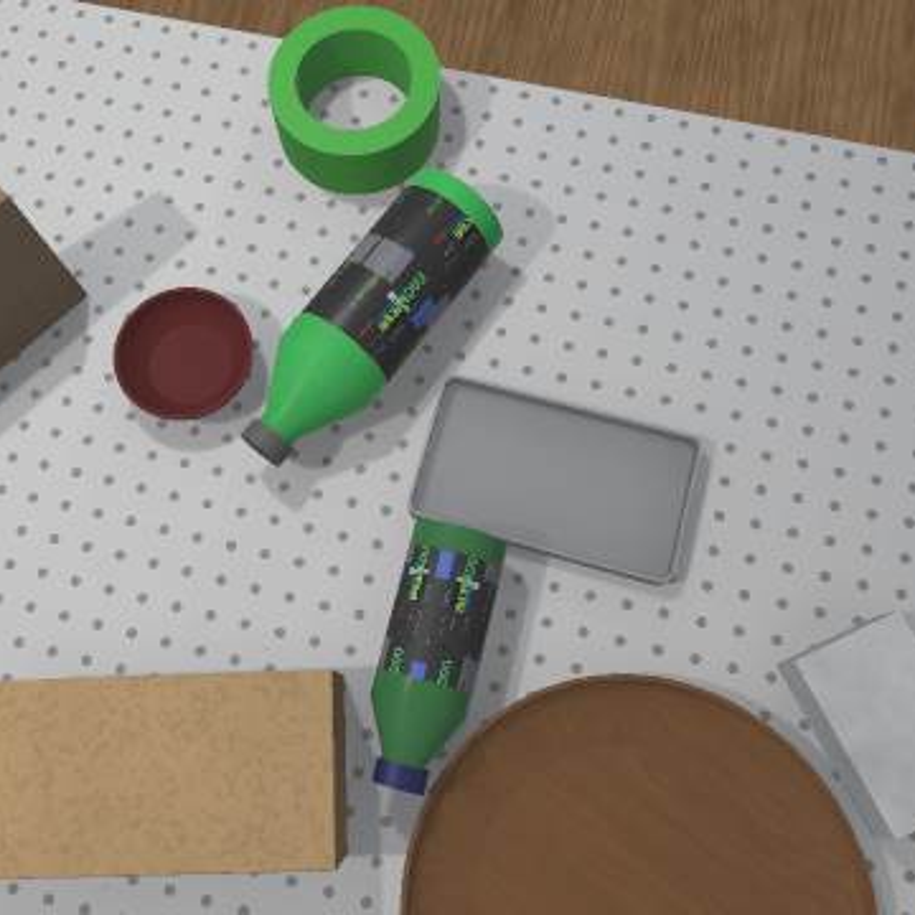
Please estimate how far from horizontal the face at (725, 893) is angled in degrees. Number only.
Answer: 0
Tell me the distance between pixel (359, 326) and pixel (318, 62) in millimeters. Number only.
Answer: 215
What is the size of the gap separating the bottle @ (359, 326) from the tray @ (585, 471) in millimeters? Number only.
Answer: 26
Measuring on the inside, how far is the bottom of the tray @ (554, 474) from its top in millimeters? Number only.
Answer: 12
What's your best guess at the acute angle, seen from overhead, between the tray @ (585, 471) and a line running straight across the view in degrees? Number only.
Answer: 15
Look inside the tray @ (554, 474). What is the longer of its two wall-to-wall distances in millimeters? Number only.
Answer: 158
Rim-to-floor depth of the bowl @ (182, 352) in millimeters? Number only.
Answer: 21
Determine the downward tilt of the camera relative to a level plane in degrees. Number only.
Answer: 75
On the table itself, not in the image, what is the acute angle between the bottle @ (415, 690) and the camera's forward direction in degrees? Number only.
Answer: 10
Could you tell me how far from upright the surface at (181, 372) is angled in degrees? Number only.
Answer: 90
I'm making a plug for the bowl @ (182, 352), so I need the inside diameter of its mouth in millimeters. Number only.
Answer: 82
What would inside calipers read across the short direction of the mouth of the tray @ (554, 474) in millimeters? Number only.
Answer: 89
